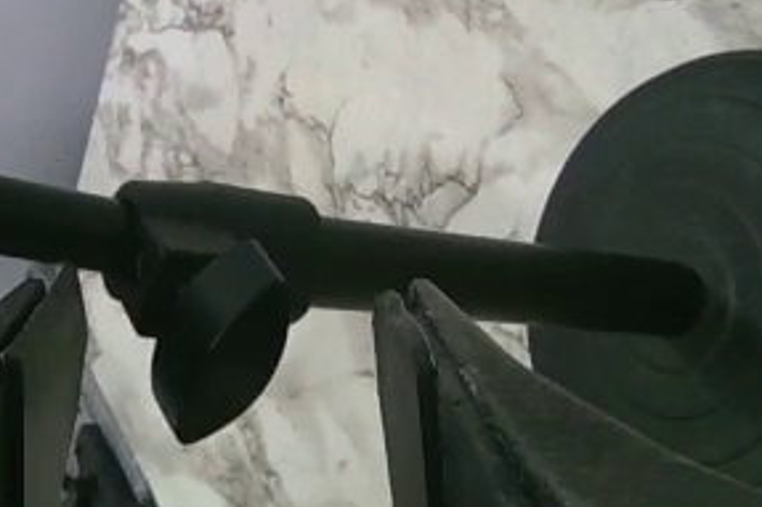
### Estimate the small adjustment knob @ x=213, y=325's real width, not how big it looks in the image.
1.0 inches

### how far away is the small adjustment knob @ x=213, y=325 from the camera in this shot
5.5 inches

